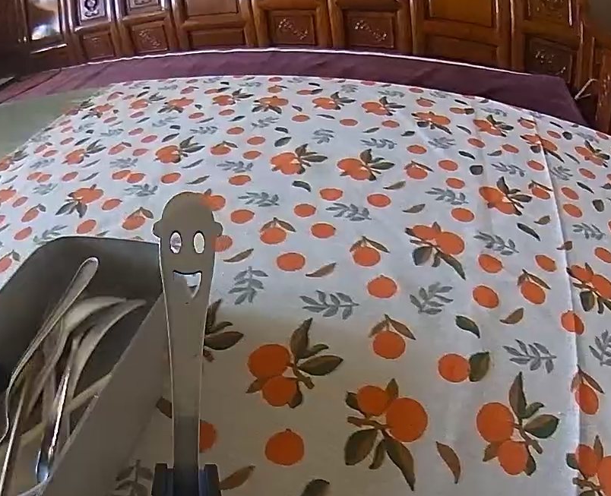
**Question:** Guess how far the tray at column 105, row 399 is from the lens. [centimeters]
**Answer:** The distance from the camera to the tray at column 105, row 399 is 19.8 cm.

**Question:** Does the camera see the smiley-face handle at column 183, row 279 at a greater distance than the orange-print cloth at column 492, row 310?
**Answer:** no

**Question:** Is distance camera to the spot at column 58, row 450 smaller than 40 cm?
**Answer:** yes

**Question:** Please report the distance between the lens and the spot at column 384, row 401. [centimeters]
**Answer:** The distance between the lens and the spot at column 384, row 401 is 25.2 cm.

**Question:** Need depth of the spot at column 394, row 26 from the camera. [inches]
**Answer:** In camera coordinates, the spot at column 394, row 26 has a depth of 45.9 in.

